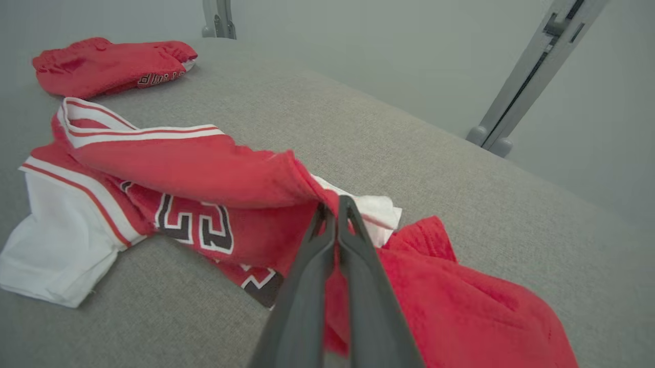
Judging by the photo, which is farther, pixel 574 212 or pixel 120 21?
pixel 120 21

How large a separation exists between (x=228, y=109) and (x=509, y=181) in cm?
36.3

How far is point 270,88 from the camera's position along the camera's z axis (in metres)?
0.372

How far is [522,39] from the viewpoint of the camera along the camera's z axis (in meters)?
0.507

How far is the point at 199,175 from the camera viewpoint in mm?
151

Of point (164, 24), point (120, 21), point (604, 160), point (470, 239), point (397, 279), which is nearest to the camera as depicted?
point (397, 279)

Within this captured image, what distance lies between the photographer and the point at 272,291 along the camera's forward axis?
6.84 inches

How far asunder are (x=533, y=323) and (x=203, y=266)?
0.222 metres

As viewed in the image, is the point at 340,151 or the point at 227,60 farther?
the point at 227,60

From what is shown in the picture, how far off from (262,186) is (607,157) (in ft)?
2.485

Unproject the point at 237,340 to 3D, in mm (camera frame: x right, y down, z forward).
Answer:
(-58, 102, 161)

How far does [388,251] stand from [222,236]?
4.34 inches

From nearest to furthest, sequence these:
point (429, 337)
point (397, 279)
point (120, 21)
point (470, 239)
point (429, 337) < point (397, 279) < point (470, 239) < point (120, 21)

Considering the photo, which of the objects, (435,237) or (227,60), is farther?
(227,60)

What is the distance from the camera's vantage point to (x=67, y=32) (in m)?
0.576

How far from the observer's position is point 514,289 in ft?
0.515

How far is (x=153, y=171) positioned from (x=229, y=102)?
0.623 ft

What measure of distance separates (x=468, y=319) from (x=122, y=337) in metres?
0.221

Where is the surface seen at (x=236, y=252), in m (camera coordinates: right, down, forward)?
(-0.056, 0.043, 0.155)

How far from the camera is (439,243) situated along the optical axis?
19.5 cm

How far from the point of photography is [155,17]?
2.383 ft

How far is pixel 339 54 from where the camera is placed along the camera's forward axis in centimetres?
77.7

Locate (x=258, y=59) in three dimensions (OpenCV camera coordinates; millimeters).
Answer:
(-124, -224, 452)
